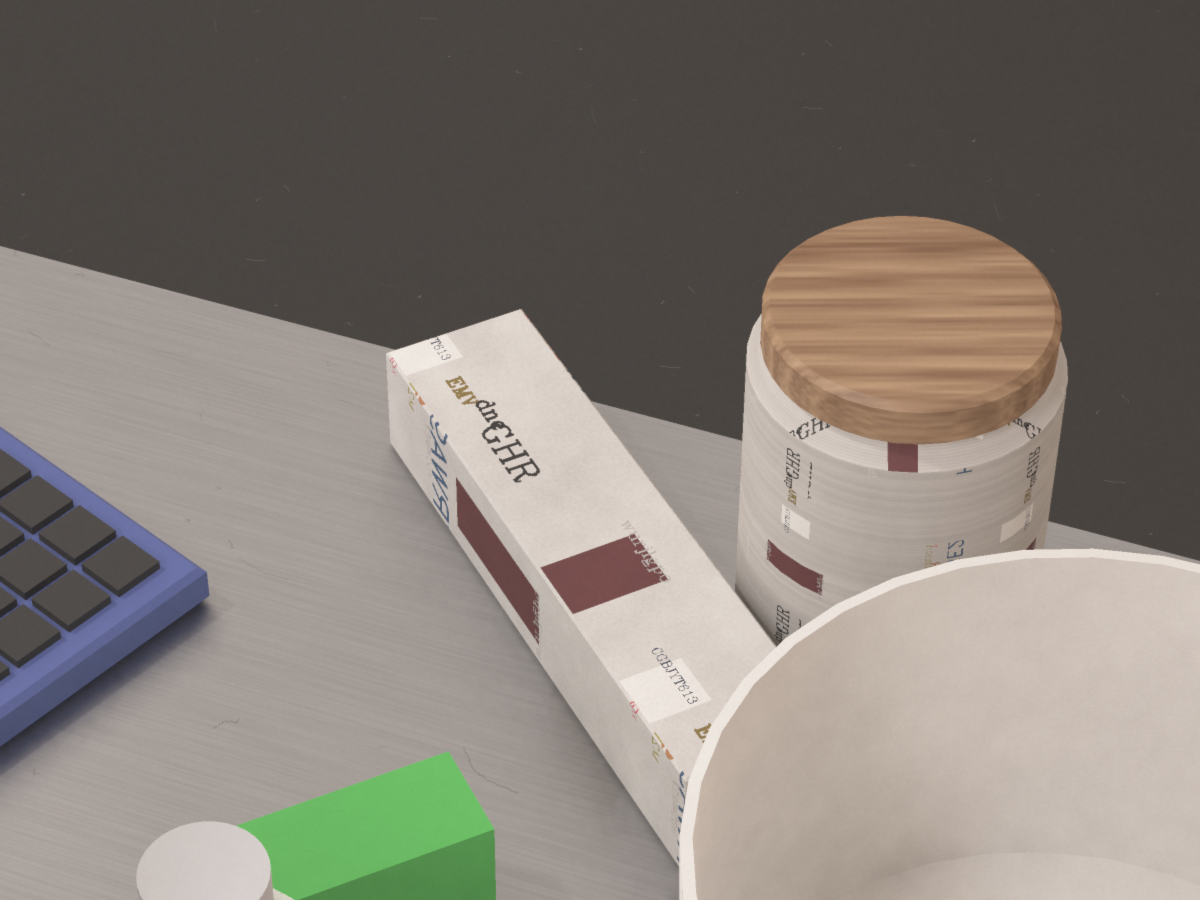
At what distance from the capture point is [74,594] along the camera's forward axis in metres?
0.94

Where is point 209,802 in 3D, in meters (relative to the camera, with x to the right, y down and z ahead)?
(-0.108, 0.098, 0.906)

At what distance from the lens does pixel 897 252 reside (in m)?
0.89

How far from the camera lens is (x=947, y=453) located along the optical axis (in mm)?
854

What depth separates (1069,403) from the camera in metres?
2.34

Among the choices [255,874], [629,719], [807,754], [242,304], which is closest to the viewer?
[255,874]

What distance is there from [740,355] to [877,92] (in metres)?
0.34

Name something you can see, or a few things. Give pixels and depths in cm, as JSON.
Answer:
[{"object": "jar", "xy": [894, 413], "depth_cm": 84.4}]

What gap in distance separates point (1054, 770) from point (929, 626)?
7.2 centimetres

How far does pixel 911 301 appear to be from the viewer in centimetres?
87.3

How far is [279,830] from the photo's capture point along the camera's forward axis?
0.85 meters

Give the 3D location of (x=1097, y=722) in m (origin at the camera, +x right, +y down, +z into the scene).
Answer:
(0.130, 0.071, 0.854)

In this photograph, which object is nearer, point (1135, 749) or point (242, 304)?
point (1135, 749)

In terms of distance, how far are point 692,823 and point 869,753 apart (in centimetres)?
10.5

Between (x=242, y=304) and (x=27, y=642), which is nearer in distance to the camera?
(x=27, y=642)

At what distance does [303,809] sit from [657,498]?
0.15m

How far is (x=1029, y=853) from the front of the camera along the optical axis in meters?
0.89

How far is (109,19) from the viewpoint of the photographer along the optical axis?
2.68 m
